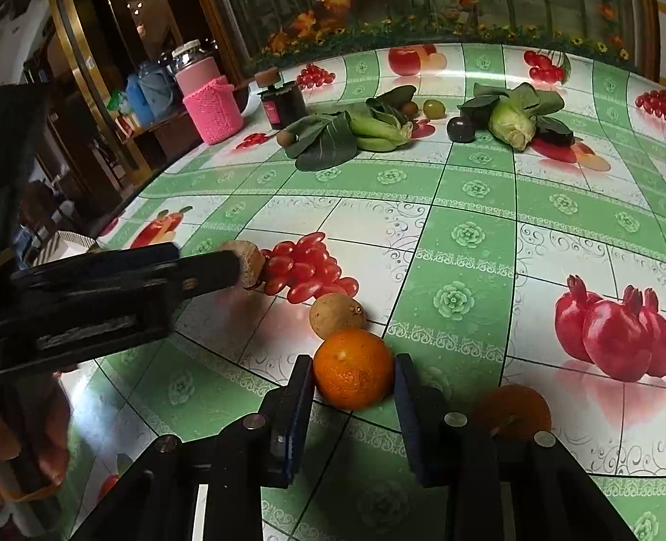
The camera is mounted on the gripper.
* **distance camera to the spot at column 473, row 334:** 12.6 cm
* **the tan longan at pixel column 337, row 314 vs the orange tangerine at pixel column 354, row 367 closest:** the orange tangerine
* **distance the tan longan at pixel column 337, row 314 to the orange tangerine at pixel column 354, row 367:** 3.1 cm
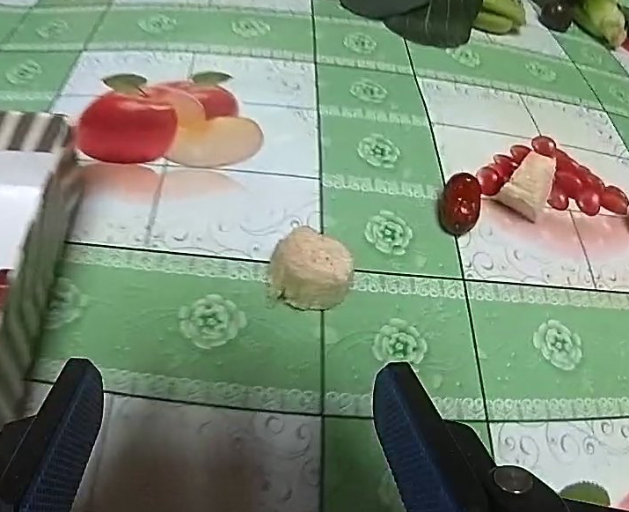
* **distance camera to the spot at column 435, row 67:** 31.1 cm
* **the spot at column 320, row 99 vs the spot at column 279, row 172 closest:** the spot at column 279, row 172
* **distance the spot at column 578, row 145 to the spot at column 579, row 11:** 19.4 cm
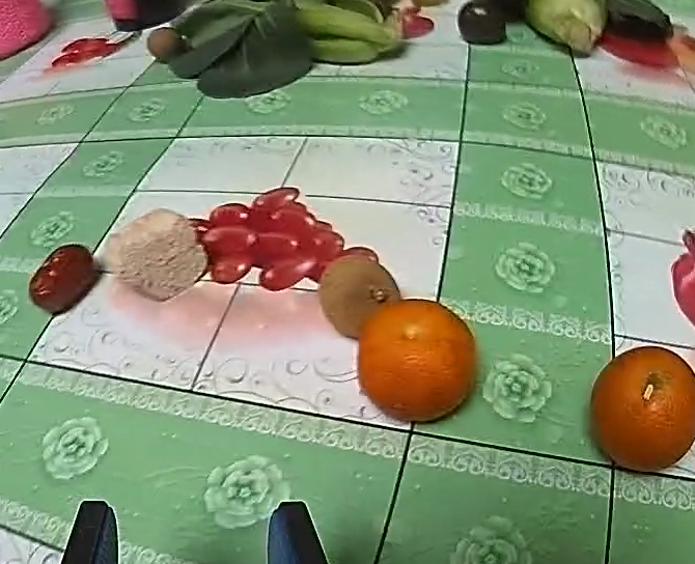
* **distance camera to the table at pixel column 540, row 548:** 14.6 cm
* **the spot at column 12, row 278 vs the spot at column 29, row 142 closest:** the spot at column 12, row 278
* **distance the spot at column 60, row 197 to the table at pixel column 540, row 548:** 25.0 cm
